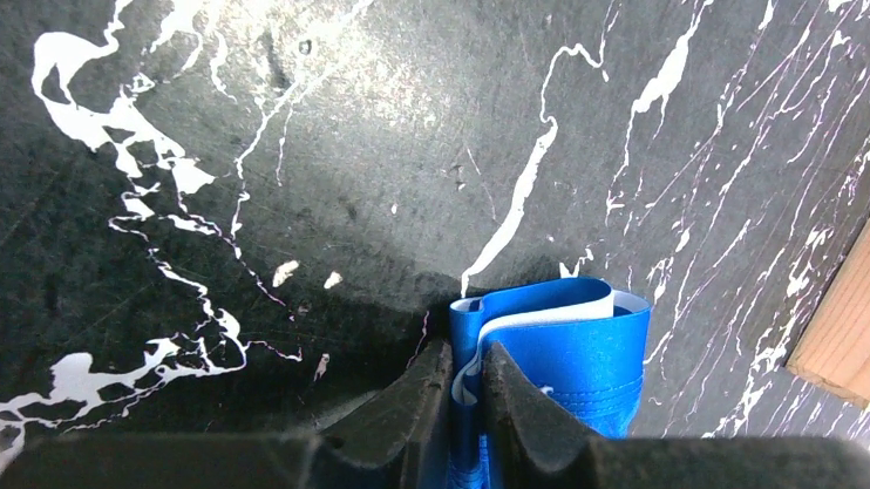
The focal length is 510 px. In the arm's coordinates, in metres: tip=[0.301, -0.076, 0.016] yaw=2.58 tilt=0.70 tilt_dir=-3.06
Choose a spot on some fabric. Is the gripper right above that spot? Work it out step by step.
Fabric: at (566, 323)
Spot straight below the gripper: (464, 346)
Gap right in the image ≈ 0.027 m
Gap up in the image ≈ 0.006 m
Image right, in the arm's axes = (cos(yaw), sin(yaw)) = (cos(2.58), sin(2.58)) = (-0.846, 0.533)
Image up, in the arm's axes = (-sin(yaw), cos(yaw)) = (-0.533, -0.846)
Move = gap right × image right + gap up × image up = 0.027 × (-0.846, 0.533) + 0.006 × (-0.533, -0.846) = (-0.026, 0.009) m
Target = tip + move = (0.301, -0.076) + (-0.026, 0.009) = (0.275, -0.067) m
Length of the move = √((-0.026)² + 0.009²) = 0.028 m
Lined up (within 0.02 m)? 0.028 ≥ 0.02, so no
